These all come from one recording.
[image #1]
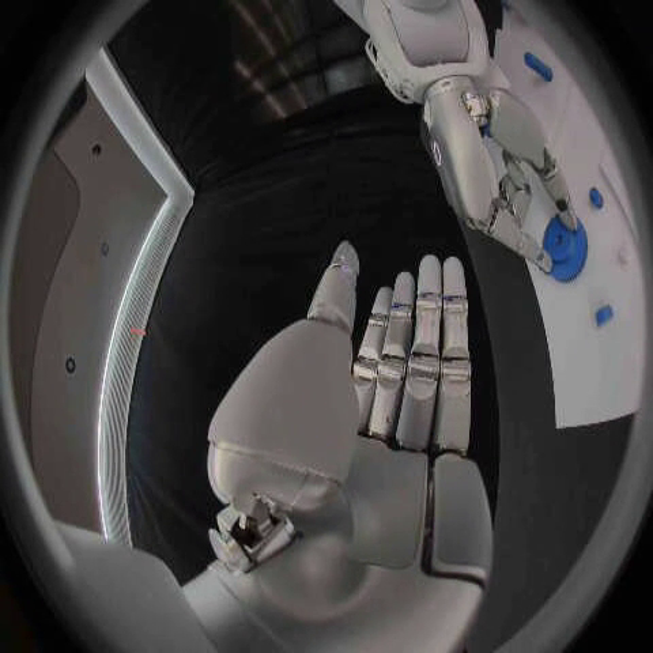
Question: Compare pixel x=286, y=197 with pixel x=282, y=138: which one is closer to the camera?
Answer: pixel x=286, y=197

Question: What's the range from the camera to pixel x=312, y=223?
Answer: 34 inches

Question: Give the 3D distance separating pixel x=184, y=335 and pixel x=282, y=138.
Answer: 53 inches

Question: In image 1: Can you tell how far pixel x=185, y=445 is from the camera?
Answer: 25 inches

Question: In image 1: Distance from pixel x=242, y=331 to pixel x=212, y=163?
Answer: 54 inches

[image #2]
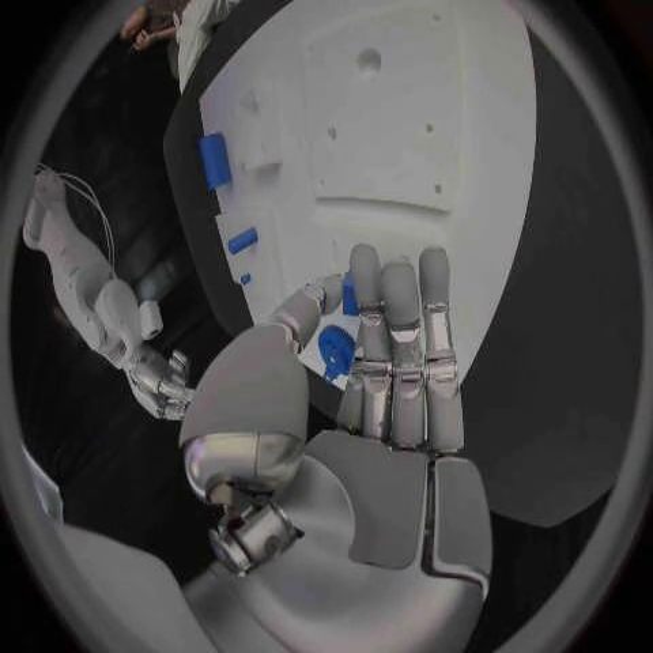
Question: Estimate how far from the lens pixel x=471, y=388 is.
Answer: 6 inches

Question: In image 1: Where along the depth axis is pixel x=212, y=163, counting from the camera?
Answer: 46 inches

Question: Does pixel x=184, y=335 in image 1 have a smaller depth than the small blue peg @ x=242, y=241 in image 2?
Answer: no

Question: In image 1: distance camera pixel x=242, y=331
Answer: 30 inches

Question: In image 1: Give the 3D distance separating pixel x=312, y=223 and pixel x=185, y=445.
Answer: 41 inches

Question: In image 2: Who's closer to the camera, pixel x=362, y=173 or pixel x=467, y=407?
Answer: pixel x=362, y=173

